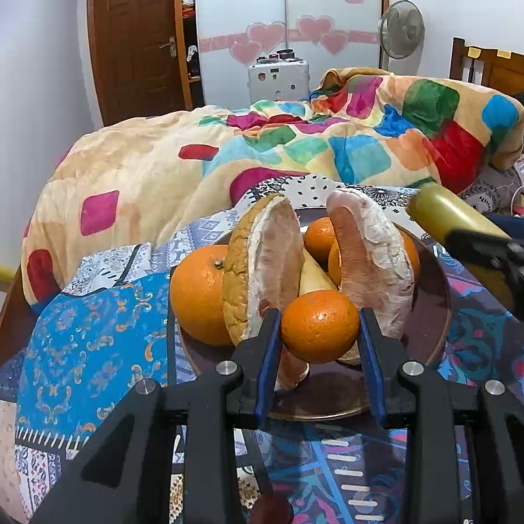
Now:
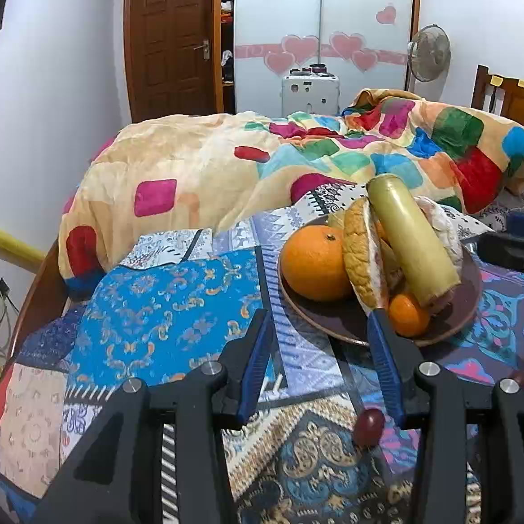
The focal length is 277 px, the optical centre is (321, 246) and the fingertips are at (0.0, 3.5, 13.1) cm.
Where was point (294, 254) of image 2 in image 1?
[178, 288]
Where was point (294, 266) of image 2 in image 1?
[179, 303]
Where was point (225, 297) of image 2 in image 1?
[132, 334]
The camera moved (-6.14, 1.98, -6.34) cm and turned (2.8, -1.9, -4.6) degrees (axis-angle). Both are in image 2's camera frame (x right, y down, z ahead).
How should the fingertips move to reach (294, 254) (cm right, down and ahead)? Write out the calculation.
Match in image 1: (178, 288)
Lens distortion: too large to triangulate
Depth by eye ≈ 20.7 cm
Right of the camera = (x − centre x) × depth ÷ focal length = (294 − 321) × 20.7 ÷ 277 = -2.0 cm
Down from the camera = (y − centre y) × depth ÷ focal length = (254 − 246) × 20.7 ÷ 277 = 0.6 cm
Offset = (right, down, depth) − fingertips = (-2.0, 0.6, 20.7) − (0.0, 3.5, 13.1) = (-2.0, -2.9, 7.6) cm
Between the fingers? no
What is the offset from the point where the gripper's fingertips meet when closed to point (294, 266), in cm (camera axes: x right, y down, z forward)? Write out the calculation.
Match in image 1: (179, 303)
Lens distortion: too large to triangulate
Depth by eye ≈ 20.6 cm
Right of the camera = (x − centre x) × depth ÷ focal length = (294 − 321) × 20.6 ÷ 277 = -2.0 cm
Down from the camera = (y − centre y) × depth ÷ focal length = (266 − 246) × 20.6 ÷ 277 = 1.5 cm
Offset = (right, down, depth) − fingertips = (-2.0, 1.5, 20.6) − (0.0, 3.5, 13.1) = (-2.0, -2.0, 7.5) cm
Between the fingers? no
